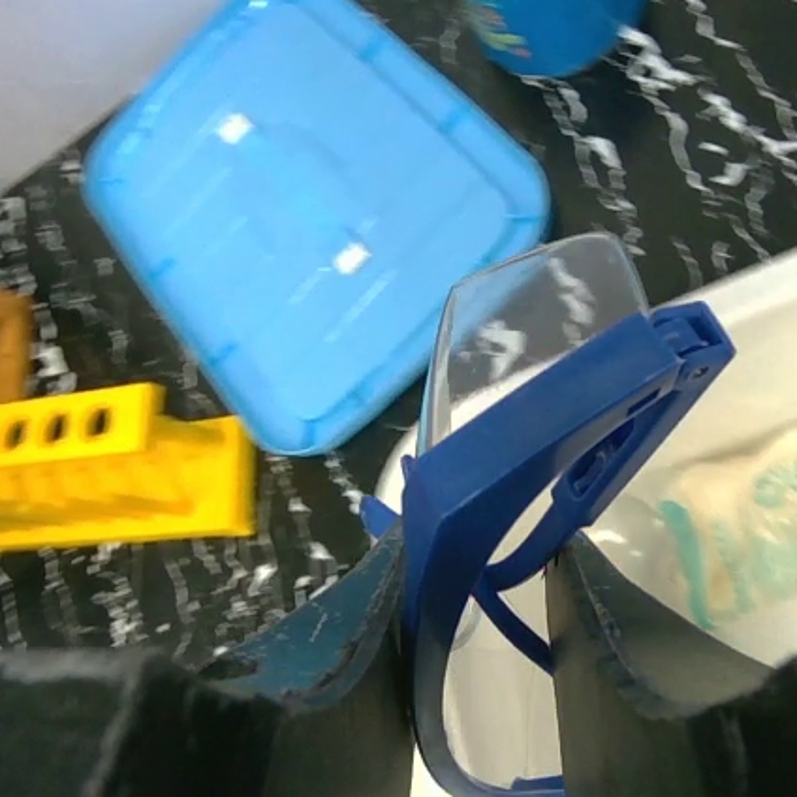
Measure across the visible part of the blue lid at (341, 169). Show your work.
Real span ≈ 25.0 cm
Edge pixels: (178, 337), (437, 72)
Span in pixels = sqrt((437 - 178)^2 + (337 - 72)^2) = 371 px
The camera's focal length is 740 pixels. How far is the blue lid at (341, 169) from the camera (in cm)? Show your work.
Depth = focal length * real span / span in pixels = 740 * 25.0 / 371 = 49.9 cm
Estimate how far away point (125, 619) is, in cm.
48.8
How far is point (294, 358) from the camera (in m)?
0.476
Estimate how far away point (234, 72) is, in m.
0.546
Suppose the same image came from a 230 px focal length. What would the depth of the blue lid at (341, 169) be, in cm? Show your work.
Depth = focal length * real span / span in pixels = 230 * 25.0 / 371 = 15.5 cm
